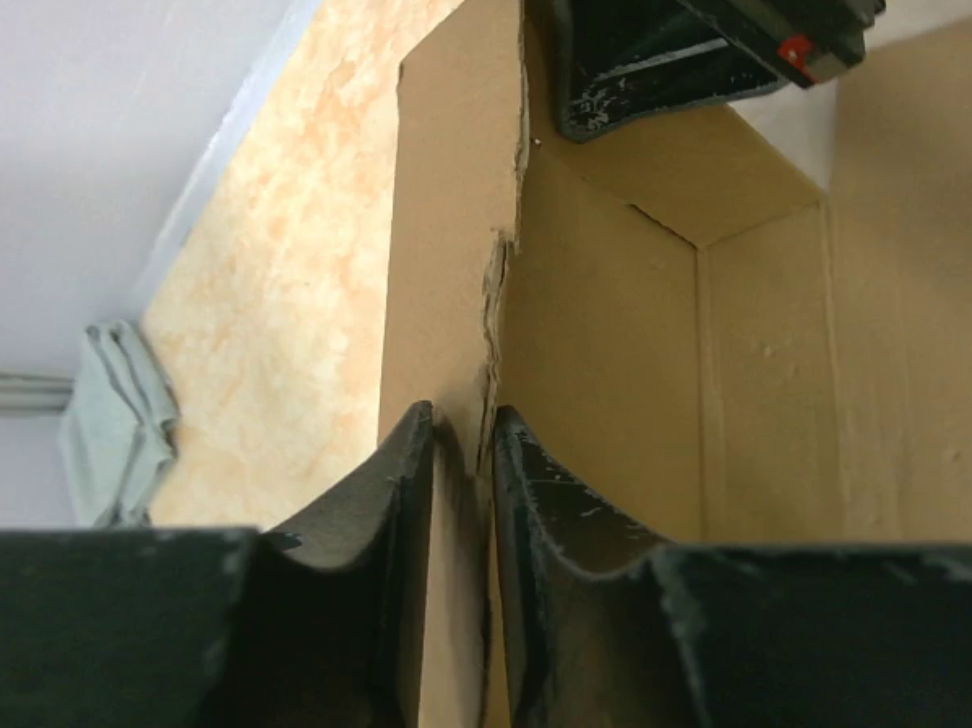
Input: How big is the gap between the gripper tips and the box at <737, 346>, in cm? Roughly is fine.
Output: 16 centimeters
